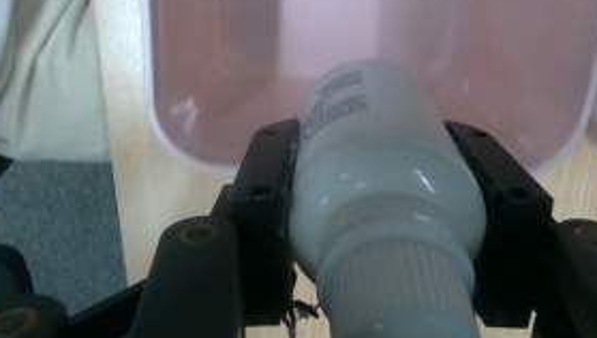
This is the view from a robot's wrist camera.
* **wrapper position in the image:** not in this picture
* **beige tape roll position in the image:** can't see any beige tape roll
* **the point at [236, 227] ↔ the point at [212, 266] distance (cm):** 1.3
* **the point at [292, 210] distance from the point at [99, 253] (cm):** 105.9
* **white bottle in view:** yes
